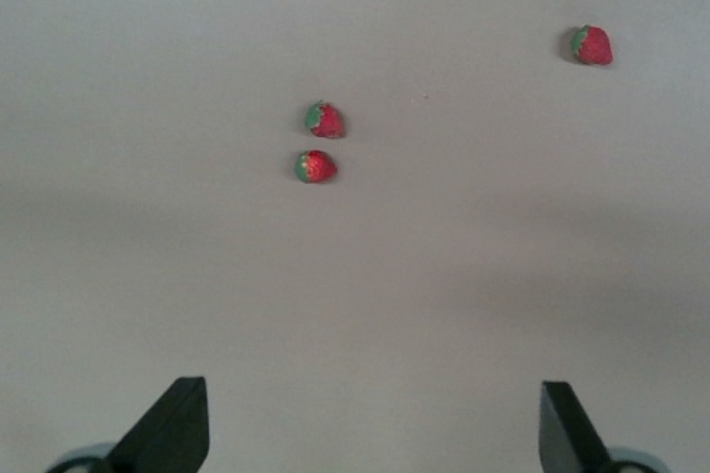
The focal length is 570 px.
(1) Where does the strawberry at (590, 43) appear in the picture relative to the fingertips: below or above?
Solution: Above
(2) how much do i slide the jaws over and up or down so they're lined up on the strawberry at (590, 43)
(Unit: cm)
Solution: Right 16.7 cm, up 14.8 cm
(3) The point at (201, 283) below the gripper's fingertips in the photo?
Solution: No
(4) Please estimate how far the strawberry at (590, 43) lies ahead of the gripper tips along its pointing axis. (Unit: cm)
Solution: 35.1 cm
